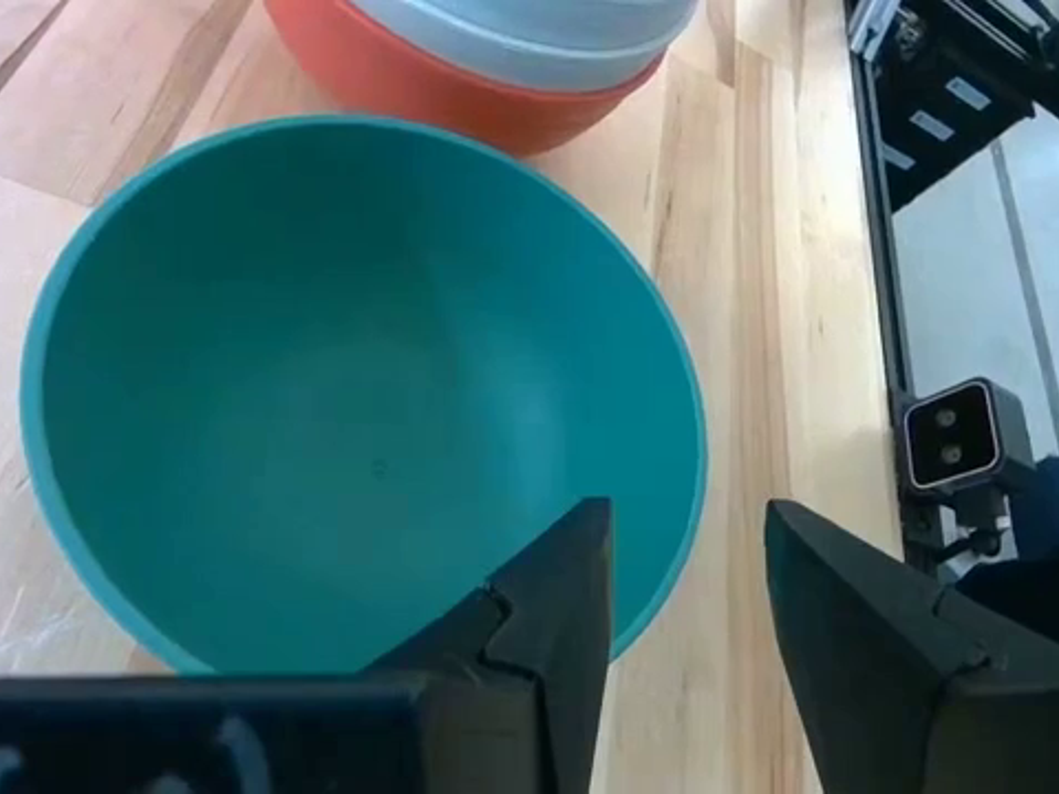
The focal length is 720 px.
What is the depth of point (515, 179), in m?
0.203
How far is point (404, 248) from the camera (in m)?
0.216
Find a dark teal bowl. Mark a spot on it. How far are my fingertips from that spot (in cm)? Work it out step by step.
Where the fingertips would meet: pixel (692, 528), depth ~ 11.0 cm
Dark teal bowl: pixel (334, 376), depth ~ 21.6 cm
Ahead = object depth - fingertip depth = 21.6 - 11.0 = 10.6 cm
Right of the fingertips ~ -9.9 cm
Down from the fingertips ~ -2.7 cm
Total distance = sqrt(ahead**2 + right**2 + down**2) = sqrt(10.6**2 + (-9.9)**2 + (-2.7)**2) = 14.8 cm
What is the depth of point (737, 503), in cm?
28.4
